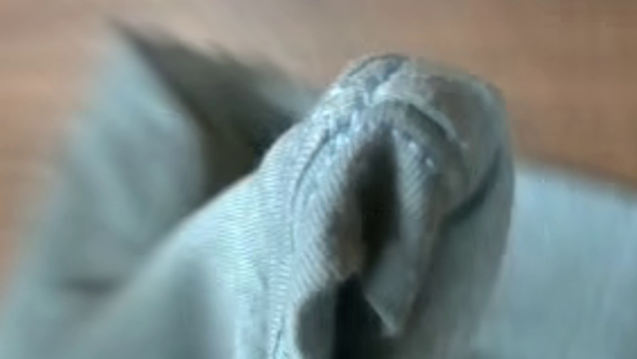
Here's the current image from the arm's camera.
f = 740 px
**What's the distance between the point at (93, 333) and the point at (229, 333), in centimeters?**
4.9

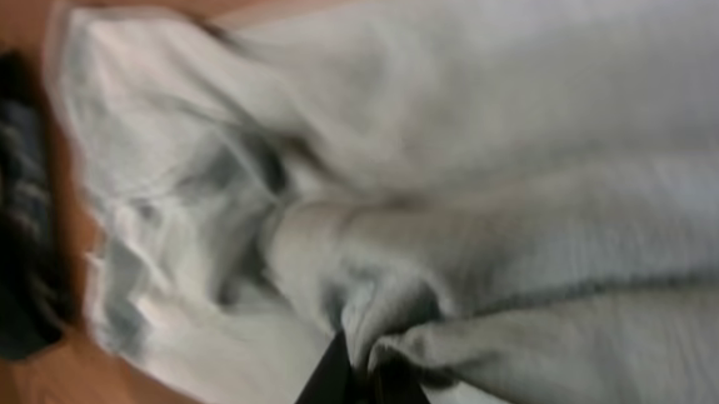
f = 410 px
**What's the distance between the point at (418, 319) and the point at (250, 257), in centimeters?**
7.8

